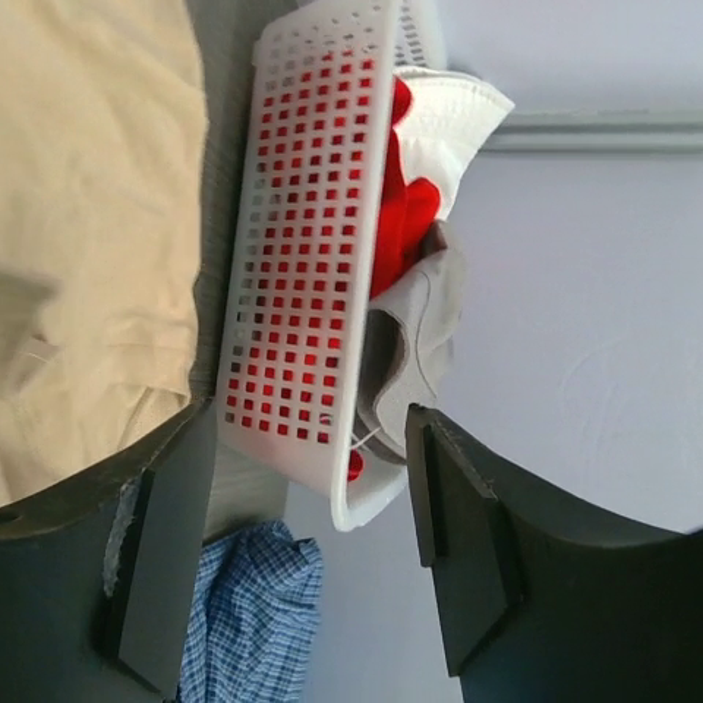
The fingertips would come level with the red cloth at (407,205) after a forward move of 229 millimetres.
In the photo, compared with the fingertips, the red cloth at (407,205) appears higher.
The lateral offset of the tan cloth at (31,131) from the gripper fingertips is 109 millimetres to the left.
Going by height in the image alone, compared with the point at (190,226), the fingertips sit lower.
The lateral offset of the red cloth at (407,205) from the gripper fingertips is 56 millimetres to the right.
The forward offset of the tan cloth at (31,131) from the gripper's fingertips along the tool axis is 120 millimetres.
